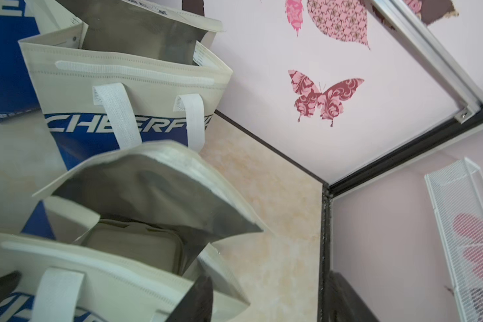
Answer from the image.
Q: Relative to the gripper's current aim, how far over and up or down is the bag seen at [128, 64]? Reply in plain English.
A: The planar move that aligns the end effector with the bag seen at [128, 64] is 14.9 centimetres left and 6.8 centimetres up.
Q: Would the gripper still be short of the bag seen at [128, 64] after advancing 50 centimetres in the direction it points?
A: No
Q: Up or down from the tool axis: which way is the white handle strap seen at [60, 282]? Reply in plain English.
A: In the gripper's frame, the vertical direction toward the white handle strap seen at [60, 282] is down.
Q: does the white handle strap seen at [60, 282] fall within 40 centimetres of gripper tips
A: Yes
